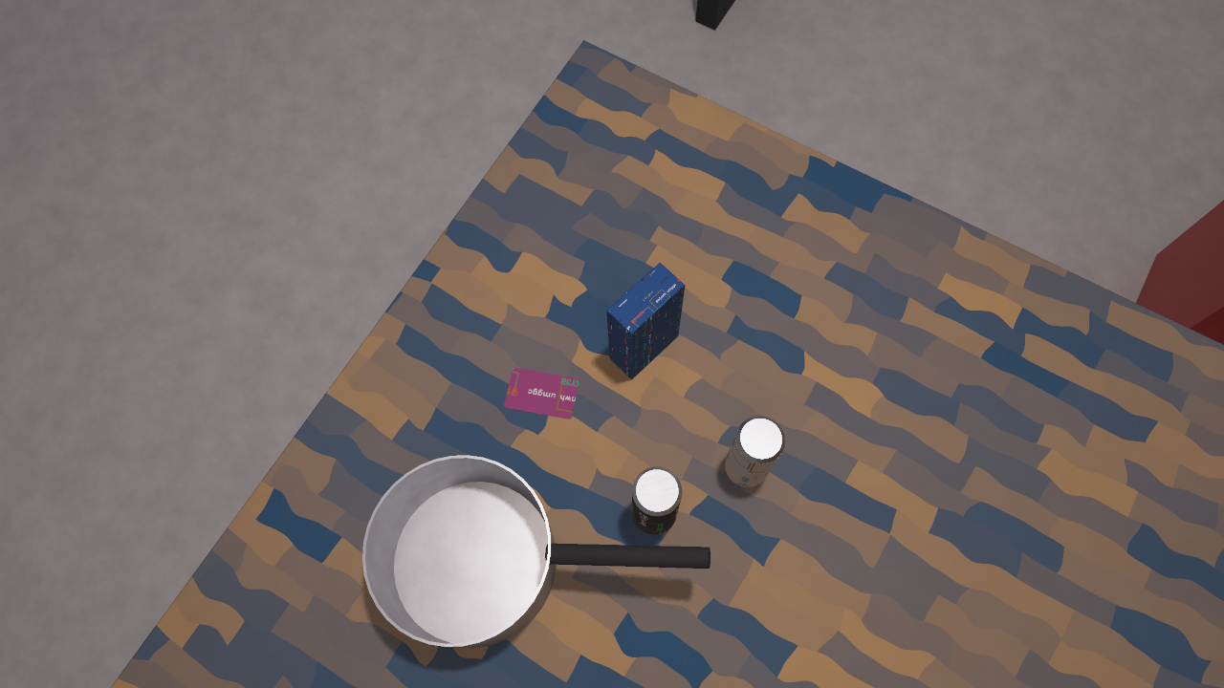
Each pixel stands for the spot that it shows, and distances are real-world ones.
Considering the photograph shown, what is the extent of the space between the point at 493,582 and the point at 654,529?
0.198 meters

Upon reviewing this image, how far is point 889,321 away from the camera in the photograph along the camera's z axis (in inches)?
45.82

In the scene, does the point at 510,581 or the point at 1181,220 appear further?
the point at 1181,220

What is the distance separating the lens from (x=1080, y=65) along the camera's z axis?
2.197 meters

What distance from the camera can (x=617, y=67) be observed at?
4.299ft

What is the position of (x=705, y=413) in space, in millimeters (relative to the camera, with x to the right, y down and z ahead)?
(116, 86, 1126)

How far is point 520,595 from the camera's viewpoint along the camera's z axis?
1.050 m

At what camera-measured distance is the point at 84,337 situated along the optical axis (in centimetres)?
200.0

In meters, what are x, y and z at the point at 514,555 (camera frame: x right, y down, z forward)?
(-0.114, 0.249, 1.066)

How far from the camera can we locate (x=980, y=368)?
3.738 feet

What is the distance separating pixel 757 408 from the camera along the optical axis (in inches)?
44.37

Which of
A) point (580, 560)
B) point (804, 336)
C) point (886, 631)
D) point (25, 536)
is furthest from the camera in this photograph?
point (25, 536)

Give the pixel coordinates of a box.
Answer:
(644, 320)

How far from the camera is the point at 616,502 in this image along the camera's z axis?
1.090m

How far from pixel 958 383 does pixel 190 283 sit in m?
1.662

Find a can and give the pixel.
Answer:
[754,451]

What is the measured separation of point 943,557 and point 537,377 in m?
0.530

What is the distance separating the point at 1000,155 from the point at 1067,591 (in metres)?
1.348

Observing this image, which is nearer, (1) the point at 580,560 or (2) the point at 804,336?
(1) the point at 580,560
